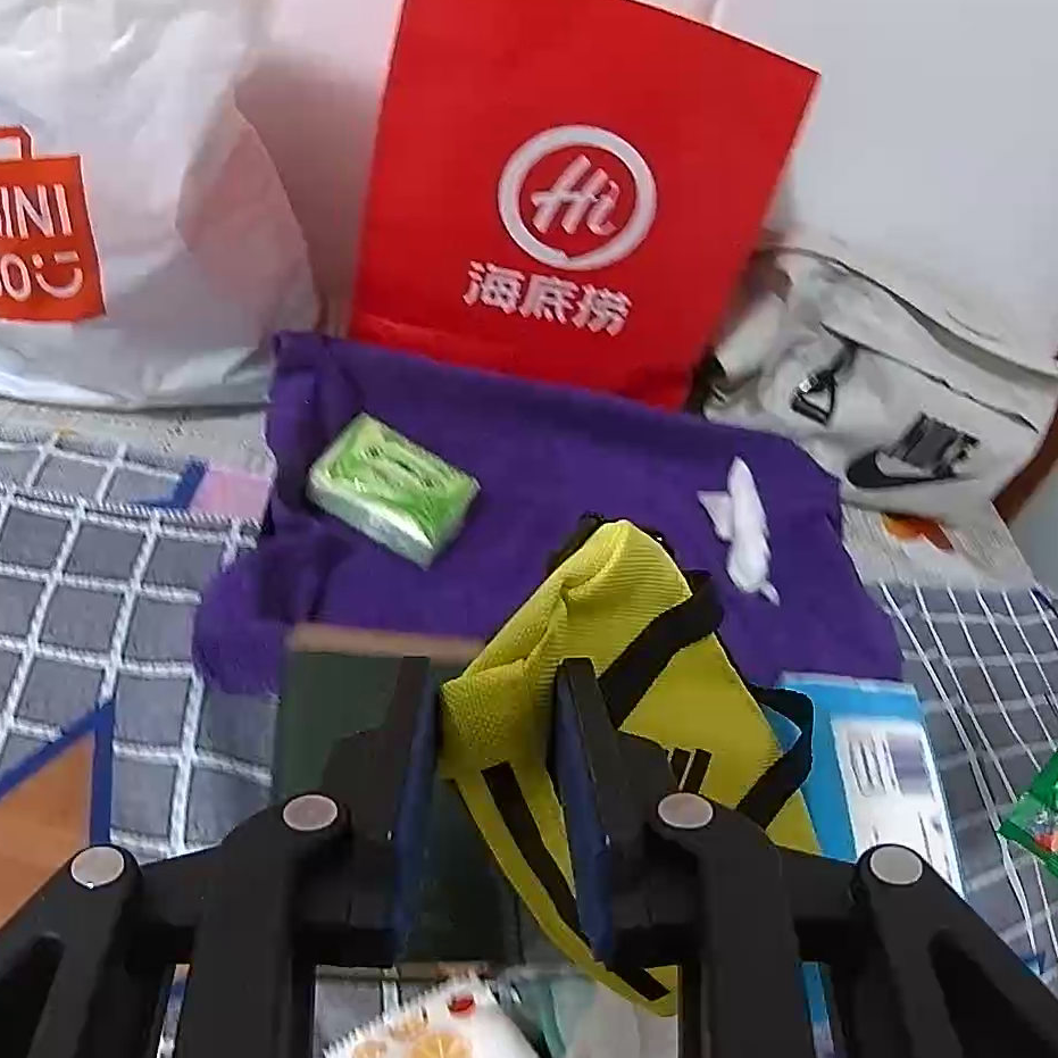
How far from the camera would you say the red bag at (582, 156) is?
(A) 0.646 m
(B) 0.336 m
(B)
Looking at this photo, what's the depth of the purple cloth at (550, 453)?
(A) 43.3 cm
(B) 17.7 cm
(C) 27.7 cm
(A)
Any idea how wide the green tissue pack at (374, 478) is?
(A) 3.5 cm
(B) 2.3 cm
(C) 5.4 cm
(C)
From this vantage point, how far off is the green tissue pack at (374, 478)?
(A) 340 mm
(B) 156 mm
(A)
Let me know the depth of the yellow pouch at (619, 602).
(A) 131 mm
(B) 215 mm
(A)
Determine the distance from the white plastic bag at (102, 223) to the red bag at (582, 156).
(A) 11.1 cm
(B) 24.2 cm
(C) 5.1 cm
(B)
